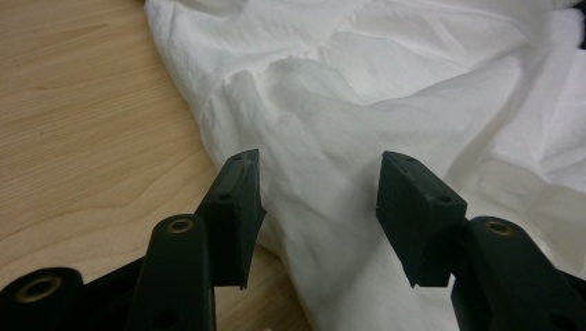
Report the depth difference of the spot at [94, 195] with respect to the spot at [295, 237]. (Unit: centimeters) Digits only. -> 3.4
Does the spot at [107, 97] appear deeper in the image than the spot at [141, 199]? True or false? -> True.
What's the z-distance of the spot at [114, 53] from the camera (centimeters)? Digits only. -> 21.3
